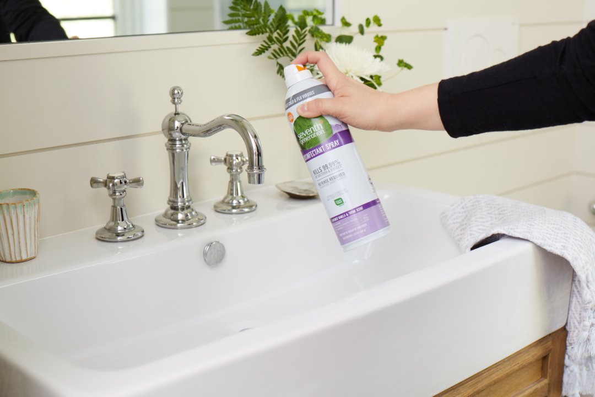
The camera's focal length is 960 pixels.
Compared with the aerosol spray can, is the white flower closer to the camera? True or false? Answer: False
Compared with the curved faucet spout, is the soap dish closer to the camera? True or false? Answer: False
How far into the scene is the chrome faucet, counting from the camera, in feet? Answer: About 4.6 feet
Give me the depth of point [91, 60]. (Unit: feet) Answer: About 4.5 feet
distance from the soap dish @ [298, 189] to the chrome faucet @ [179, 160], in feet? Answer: About 0.8 feet
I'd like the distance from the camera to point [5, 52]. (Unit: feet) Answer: About 4.3 feet
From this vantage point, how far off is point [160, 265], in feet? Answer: About 4.4 feet
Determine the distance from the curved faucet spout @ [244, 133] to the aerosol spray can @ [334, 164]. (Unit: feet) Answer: About 0.5 feet
